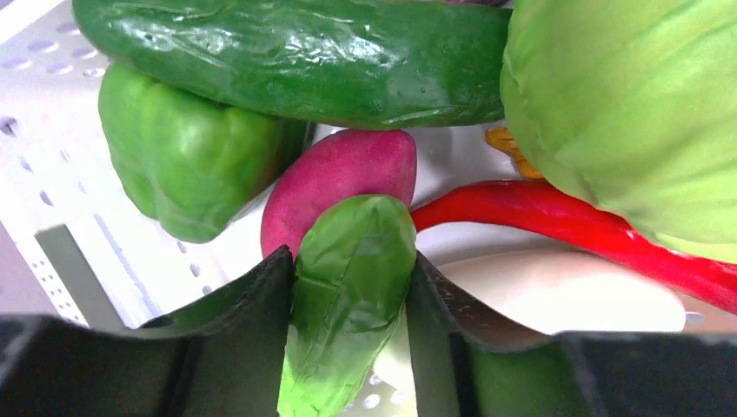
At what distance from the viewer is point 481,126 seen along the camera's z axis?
16.9 centimetres

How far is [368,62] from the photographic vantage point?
117mm

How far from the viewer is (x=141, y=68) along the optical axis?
0.376 ft

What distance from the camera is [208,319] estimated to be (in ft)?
0.257

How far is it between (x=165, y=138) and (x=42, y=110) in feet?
0.247

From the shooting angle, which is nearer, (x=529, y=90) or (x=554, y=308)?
(x=529, y=90)

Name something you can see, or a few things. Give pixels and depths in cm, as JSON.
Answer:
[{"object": "pale-green cabbage", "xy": [626, 113], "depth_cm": 6.5}, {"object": "green leafy vegetable", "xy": [352, 278], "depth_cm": 11.2}]

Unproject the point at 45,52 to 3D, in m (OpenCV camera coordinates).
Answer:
(-0.118, -0.058, 0.137)

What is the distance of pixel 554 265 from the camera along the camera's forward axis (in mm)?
144

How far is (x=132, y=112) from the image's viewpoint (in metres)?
0.130

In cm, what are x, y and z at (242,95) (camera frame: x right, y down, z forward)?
(-3.9, -3.7, 11.8)

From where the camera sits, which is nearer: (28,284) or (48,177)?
(48,177)

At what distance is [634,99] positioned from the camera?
63 millimetres

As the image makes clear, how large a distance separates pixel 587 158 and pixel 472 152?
0.328 feet

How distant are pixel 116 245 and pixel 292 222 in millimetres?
88

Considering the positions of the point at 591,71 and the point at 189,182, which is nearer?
the point at 591,71

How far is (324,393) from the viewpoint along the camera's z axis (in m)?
0.126

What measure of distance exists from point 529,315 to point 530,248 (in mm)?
42
